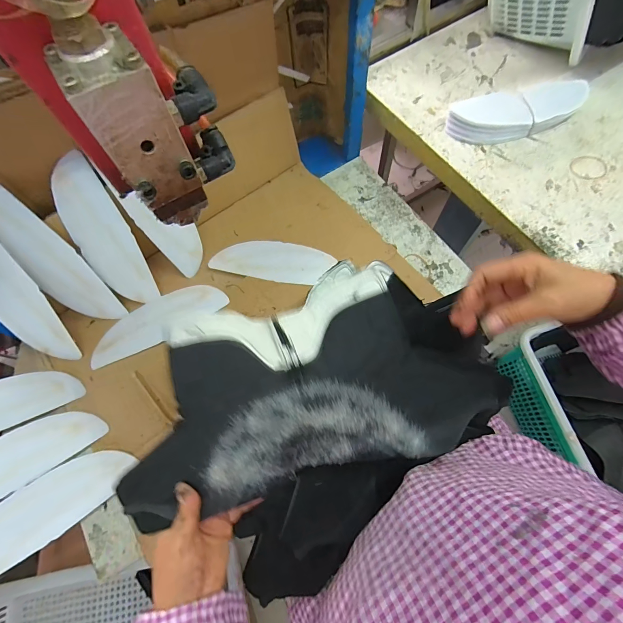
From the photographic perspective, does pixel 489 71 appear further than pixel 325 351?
Yes

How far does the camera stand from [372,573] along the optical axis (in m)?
0.265

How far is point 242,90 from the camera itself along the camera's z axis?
47.1 centimetres

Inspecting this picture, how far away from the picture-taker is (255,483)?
0.325 metres

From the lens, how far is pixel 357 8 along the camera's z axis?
1.289 feet

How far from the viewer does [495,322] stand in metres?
0.311

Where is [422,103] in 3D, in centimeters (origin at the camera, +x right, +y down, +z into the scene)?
(19.3, -36.1, 55.8)

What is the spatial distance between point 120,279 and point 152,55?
0.405 metres

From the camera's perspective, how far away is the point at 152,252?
49.6cm

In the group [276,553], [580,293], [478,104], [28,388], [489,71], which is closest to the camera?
[580,293]

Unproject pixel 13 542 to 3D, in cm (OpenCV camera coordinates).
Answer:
(-34.9, 27.1, 37.7)

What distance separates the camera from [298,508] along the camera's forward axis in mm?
383

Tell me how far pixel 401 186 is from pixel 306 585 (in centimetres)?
142.2

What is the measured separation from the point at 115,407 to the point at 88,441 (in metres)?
0.053

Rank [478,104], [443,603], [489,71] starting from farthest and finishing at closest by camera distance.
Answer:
[489,71]
[478,104]
[443,603]

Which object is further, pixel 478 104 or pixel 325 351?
pixel 478 104

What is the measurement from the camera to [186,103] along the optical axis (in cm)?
16.1

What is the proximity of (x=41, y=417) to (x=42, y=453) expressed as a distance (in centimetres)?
4.8

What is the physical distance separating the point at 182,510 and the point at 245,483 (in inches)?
2.40

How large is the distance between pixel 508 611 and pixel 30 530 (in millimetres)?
503

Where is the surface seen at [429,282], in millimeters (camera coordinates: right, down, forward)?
(184, -45, 502)

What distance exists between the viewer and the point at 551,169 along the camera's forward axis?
0.498 meters

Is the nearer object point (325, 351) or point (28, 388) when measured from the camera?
point (325, 351)
